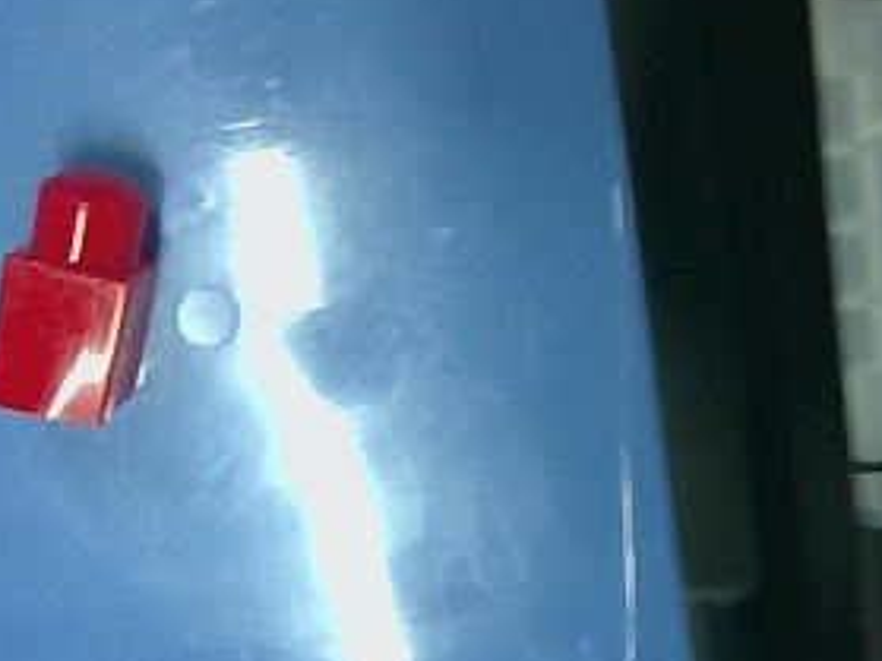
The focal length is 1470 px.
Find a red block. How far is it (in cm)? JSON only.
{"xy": [80, 283], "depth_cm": 35.0}
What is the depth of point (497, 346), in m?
0.384
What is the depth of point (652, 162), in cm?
22.3
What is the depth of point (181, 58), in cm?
36.8
